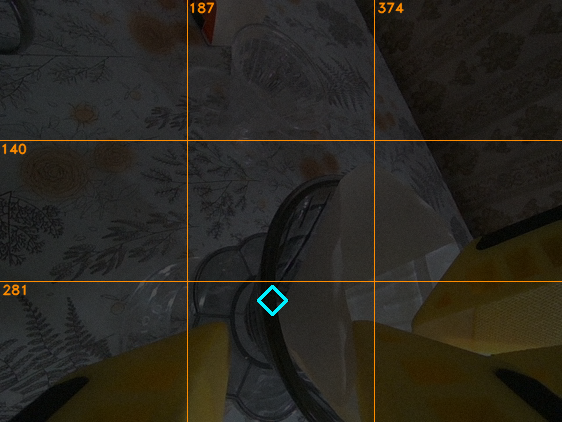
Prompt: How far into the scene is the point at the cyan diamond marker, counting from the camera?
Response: 106mm.

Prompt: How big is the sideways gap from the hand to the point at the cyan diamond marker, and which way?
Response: Left 5mm.

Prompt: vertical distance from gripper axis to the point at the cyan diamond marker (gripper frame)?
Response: Up 1mm.

